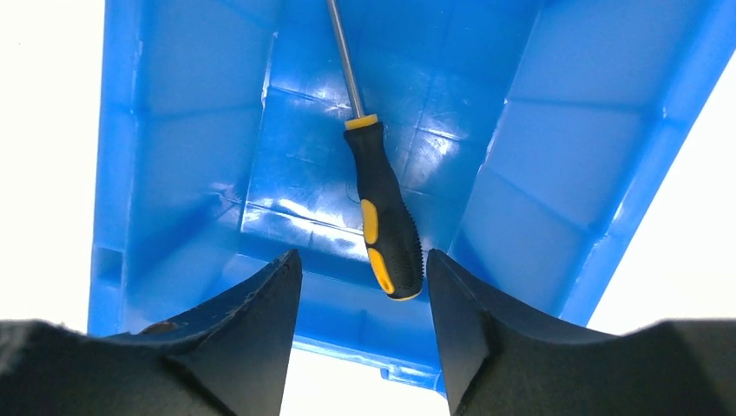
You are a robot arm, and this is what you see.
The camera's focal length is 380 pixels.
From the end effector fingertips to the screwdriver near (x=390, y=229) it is 5 cm.
